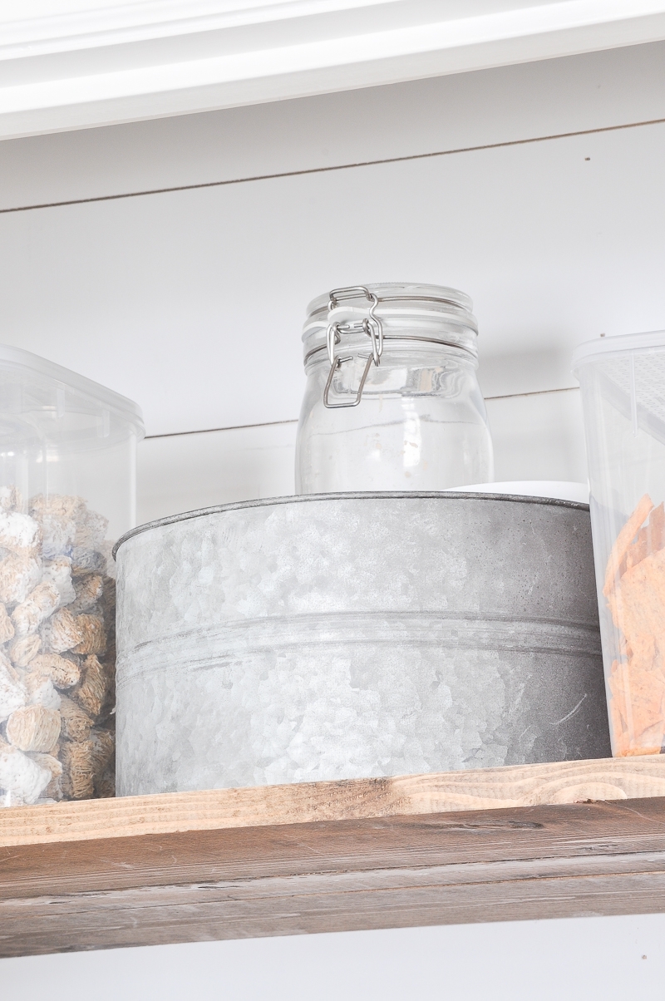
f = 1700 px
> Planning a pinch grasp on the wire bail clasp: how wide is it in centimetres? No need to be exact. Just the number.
3
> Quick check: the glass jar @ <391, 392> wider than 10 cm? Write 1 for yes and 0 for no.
1
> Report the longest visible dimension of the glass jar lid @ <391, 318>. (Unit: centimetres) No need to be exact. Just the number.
10
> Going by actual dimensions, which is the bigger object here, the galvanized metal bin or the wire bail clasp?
galvanized metal bin
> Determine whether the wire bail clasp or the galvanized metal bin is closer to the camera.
galvanized metal bin
